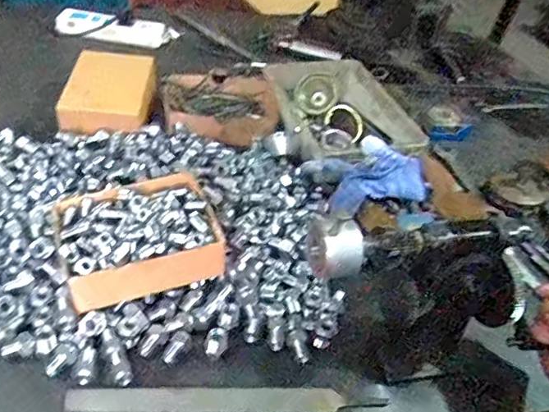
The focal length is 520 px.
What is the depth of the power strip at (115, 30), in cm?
99.1
